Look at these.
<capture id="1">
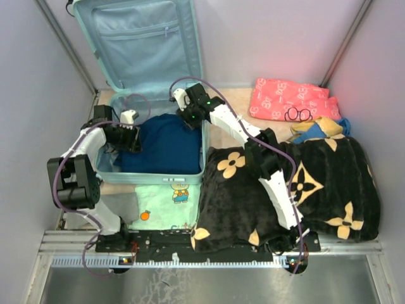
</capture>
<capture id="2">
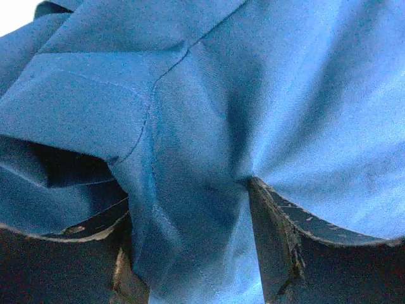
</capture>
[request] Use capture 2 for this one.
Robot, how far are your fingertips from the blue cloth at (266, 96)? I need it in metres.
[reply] 0.061
